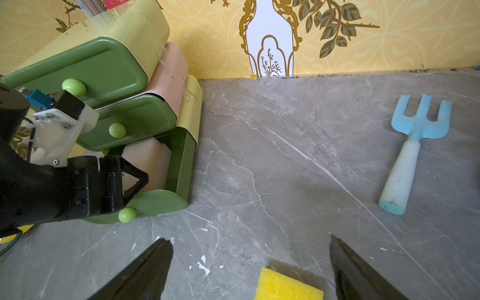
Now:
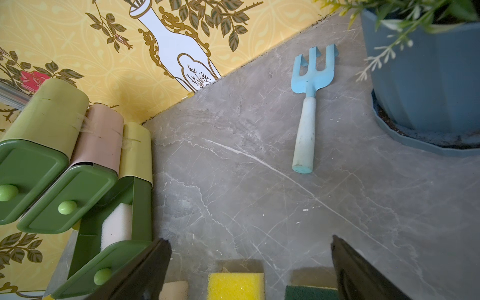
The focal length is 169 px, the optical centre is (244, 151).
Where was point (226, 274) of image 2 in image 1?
[282, 276]
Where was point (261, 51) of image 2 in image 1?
[345, 71]
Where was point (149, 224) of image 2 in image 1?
[188, 184]
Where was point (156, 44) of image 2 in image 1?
[252, 14]
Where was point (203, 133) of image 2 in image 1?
[265, 121]
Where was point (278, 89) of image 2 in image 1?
[365, 116]
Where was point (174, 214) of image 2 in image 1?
[217, 186]
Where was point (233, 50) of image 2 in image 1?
[321, 57]
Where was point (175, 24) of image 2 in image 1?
[283, 6]
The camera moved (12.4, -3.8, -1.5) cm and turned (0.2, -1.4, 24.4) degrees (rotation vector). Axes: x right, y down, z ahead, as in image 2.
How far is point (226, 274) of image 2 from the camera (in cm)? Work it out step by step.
In image 1: (282, 276)
Lens distortion: small, but non-square pixels can throw off triangulation
Estimated depth: about 20.9 cm
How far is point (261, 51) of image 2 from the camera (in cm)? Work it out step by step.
In image 1: (345, 71)
Lens distortion: small, but non-square pixels can throw off triangulation
Estimated depth: about 44.1 cm
